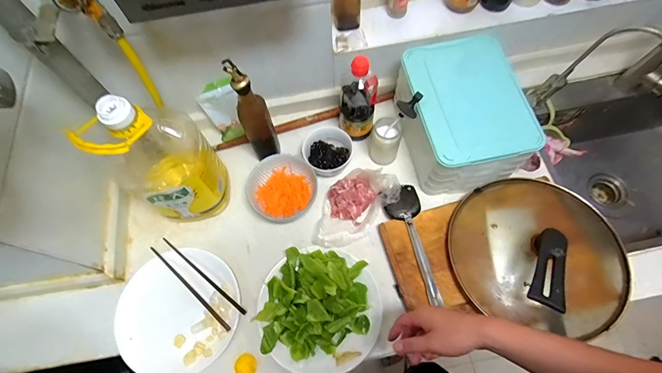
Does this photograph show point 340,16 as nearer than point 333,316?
No

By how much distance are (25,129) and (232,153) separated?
0.374 m

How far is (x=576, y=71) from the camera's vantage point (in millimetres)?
951

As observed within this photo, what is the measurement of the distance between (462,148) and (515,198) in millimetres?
190

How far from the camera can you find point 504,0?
757mm

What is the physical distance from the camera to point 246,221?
766 millimetres

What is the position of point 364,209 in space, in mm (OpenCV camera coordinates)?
(74, 51, 770)

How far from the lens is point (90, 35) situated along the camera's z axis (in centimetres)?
62.6

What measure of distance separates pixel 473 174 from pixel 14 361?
3.574 ft

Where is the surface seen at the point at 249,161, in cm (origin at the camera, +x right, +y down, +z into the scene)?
(-19.7, -6.1, 83.9)

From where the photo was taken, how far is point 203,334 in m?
0.671

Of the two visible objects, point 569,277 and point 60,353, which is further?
point 60,353

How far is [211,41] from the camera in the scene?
2.223ft

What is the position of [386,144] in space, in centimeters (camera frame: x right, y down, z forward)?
(11.8, -9.0, 73.6)

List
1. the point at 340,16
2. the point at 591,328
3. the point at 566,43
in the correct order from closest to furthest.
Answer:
1. the point at 591,328
2. the point at 340,16
3. the point at 566,43

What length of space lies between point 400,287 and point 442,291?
8.0 centimetres

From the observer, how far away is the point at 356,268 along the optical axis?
70.6 centimetres

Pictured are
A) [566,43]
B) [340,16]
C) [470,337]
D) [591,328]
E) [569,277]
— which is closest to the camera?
[470,337]

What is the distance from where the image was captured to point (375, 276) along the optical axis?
27.87 inches

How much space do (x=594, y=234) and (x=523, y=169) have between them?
0.618 feet

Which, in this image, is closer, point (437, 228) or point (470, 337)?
point (470, 337)

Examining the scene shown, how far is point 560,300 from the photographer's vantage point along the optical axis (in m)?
0.556

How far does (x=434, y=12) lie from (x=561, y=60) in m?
0.369
